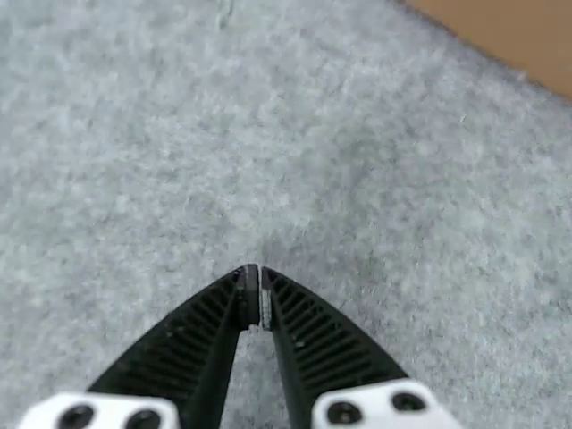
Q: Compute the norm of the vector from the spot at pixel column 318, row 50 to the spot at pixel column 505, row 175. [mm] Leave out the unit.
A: 112
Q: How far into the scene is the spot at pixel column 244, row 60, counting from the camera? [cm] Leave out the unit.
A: 19.4
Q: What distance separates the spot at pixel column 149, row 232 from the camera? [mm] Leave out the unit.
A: 168
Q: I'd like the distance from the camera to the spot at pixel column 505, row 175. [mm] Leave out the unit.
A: 204
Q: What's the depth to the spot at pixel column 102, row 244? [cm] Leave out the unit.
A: 16.3
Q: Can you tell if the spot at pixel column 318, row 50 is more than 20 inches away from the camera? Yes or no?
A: no
